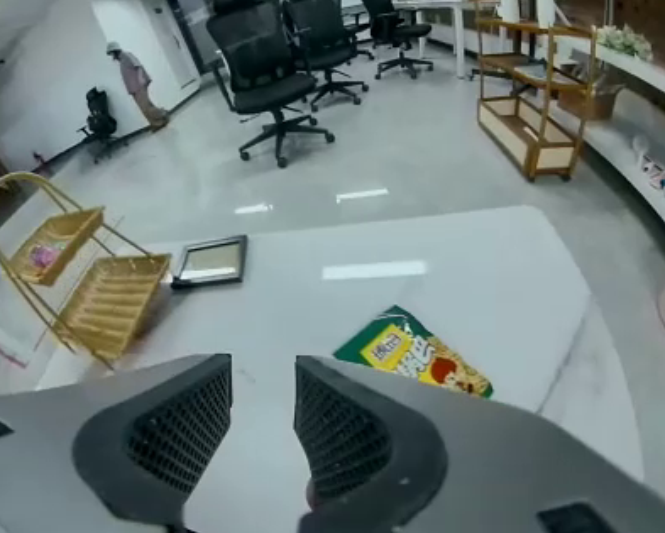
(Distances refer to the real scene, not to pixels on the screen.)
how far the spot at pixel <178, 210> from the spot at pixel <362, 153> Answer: 1210 mm.
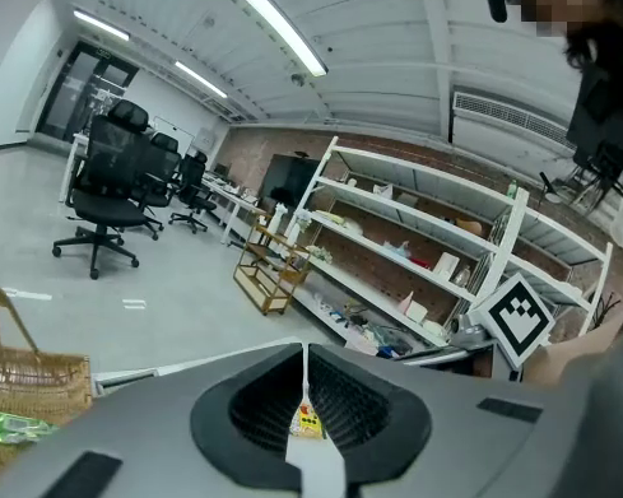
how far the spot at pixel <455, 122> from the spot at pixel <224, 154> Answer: 5070 mm.
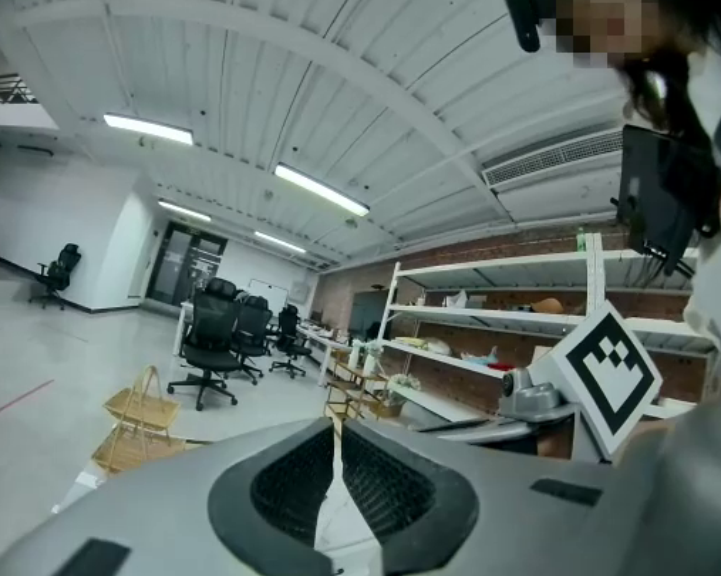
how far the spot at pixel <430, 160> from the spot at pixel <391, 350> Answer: 2430 mm.
